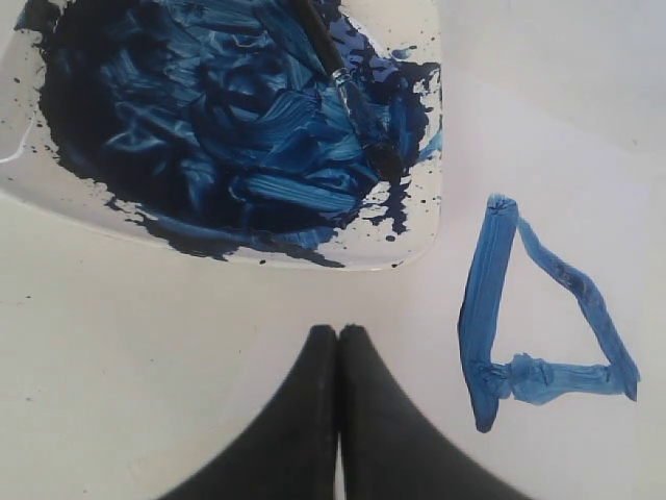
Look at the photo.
The vector from the triangle at <484, 302> to the spot at pixel <639, 360> has a length of 0.099m.
As the crow flies, the spot at pixel <485, 409> to the brush at <333, 61> is 0.221m.
From where the picture was taken, the triangle at <484, 302> is about 0.295m away.
The dish at <416, 215> is at a depth of 0.286m.
The z-distance from the camera to the spot at pixel <485, 409> is 0.267m.
